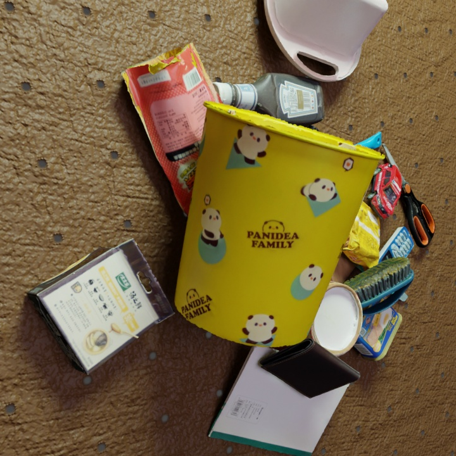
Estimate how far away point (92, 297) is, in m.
0.670
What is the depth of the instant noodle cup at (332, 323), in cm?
89.4
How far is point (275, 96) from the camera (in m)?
0.854
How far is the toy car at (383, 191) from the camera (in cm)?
103.8
